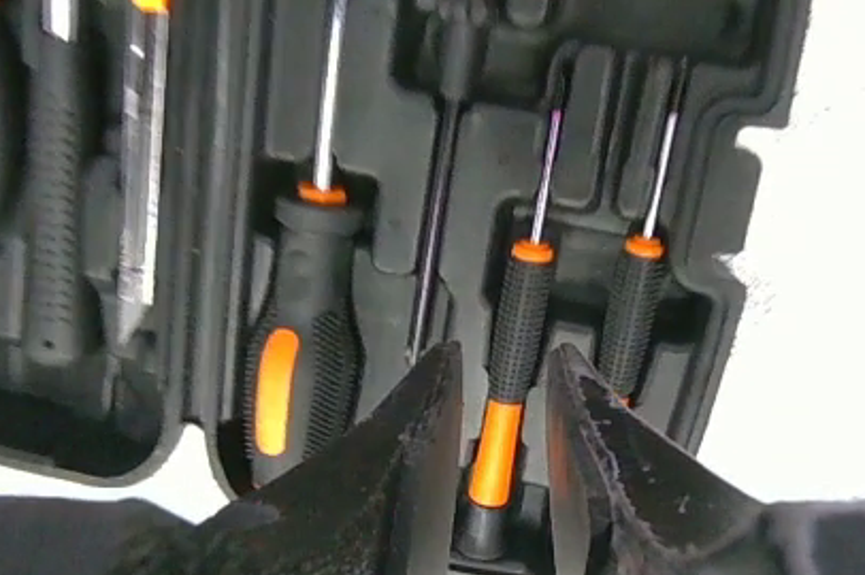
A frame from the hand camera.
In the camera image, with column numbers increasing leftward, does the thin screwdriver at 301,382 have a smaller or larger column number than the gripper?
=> larger
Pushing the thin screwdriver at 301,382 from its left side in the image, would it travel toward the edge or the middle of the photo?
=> the middle
